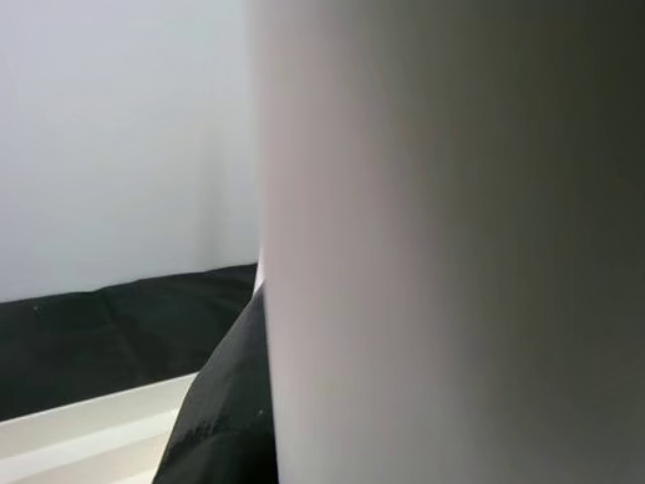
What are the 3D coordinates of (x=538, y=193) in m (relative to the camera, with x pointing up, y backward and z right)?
(0.005, -0.050, 0.022)

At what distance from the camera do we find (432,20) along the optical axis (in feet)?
0.146

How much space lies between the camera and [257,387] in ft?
0.228

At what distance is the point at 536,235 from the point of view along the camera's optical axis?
0.051 m

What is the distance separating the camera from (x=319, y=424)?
0.214 feet

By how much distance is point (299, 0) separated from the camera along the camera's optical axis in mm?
83

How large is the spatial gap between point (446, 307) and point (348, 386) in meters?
0.017

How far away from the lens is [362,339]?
2.40 inches

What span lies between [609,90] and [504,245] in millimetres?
18

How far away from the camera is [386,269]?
57 millimetres

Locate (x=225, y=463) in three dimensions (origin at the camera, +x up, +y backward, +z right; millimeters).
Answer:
(-28, -64, -12)

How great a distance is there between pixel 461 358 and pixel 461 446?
0.035 ft

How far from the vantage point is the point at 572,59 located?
0.048 meters

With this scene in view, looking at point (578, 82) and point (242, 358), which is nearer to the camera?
point (578, 82)

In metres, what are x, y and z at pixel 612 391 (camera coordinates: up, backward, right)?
(-0.017, -0.055, 0.033)

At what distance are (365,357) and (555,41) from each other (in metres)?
0.040

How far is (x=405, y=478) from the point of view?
60 mm

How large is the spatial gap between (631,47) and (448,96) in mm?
19

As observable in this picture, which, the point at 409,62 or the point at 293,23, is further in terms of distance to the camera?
the point at 293,23

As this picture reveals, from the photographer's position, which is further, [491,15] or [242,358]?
[242,358]
